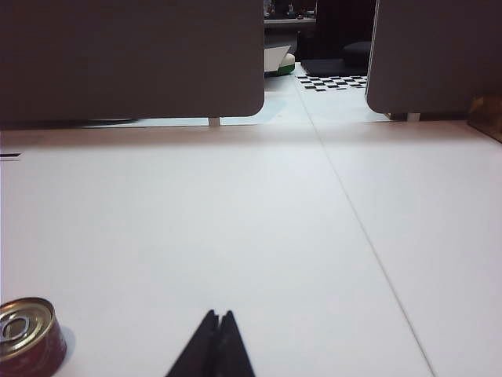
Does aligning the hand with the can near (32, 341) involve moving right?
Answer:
No
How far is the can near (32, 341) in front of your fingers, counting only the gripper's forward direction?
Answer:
Approximately 8.3 centimeters
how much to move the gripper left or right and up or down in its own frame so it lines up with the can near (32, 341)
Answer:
Left 14.1 centimeters, then down 12.9 centimeters
